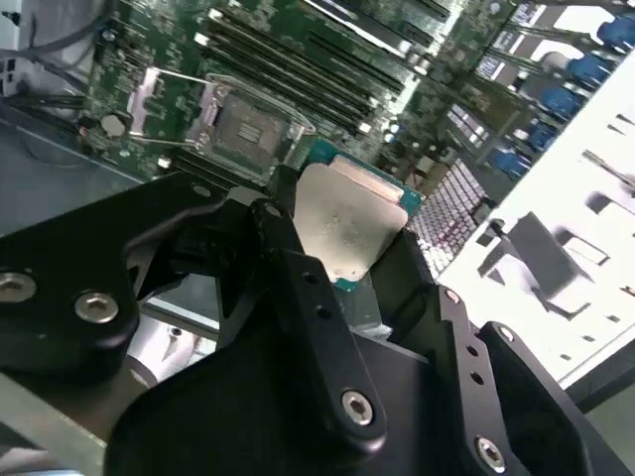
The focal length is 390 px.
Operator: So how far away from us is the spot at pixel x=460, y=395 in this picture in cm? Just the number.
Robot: 7.6
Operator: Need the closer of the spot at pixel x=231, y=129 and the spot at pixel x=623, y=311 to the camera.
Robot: spot at pixel x=231, y=129
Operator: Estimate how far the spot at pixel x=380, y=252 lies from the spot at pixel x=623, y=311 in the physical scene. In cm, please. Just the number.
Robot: 48.8
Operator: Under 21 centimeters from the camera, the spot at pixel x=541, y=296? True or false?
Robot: false
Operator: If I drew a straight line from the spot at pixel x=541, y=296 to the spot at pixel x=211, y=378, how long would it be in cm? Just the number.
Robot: 47.4
